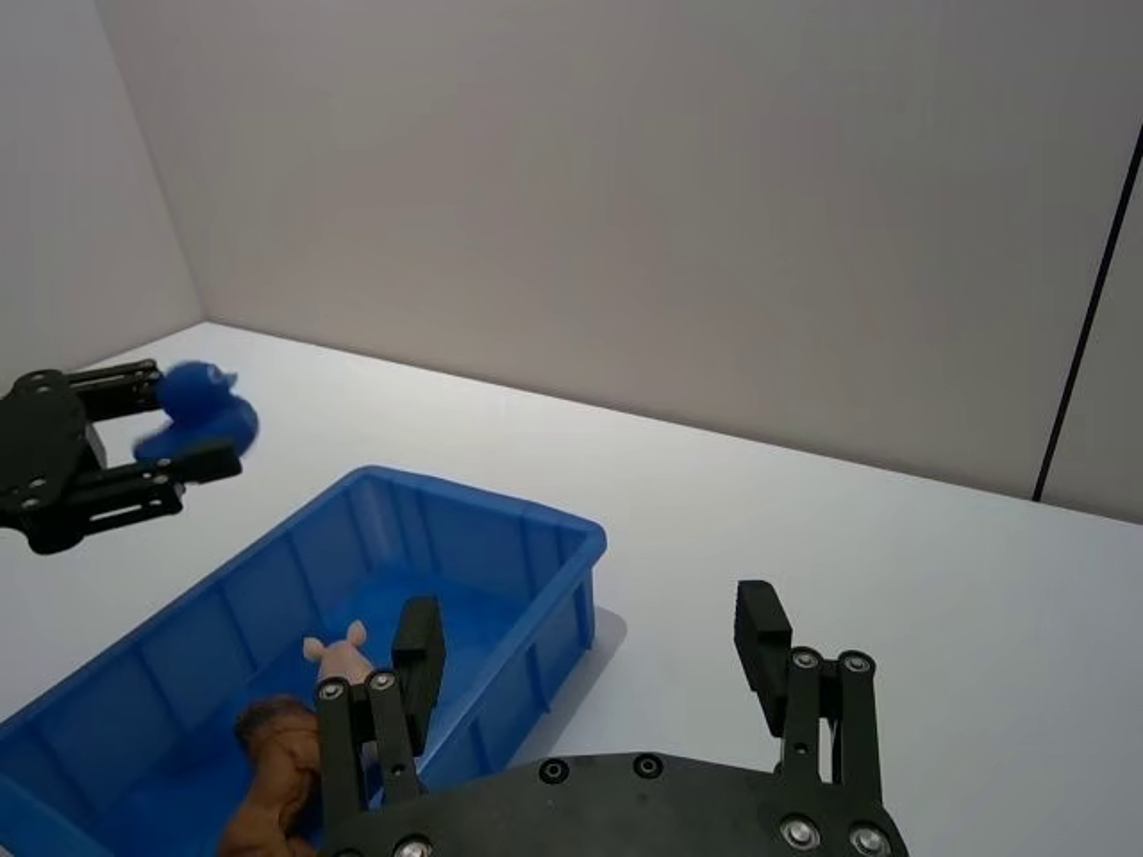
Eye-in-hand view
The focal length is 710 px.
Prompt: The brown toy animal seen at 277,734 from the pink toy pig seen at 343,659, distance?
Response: 42 mm

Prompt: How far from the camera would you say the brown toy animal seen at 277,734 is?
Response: 318 mm

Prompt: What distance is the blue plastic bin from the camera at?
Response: 336 mm

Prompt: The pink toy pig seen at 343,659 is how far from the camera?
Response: 334 mm

